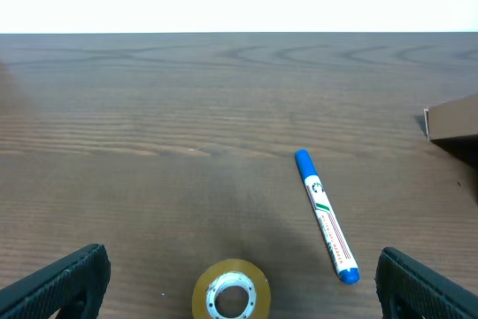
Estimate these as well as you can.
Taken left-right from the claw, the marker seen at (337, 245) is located 8 cm right.
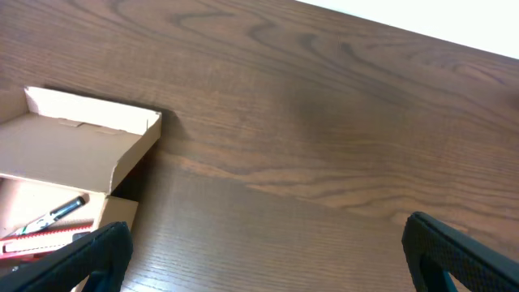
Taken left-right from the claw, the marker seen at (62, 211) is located 26 cm left.
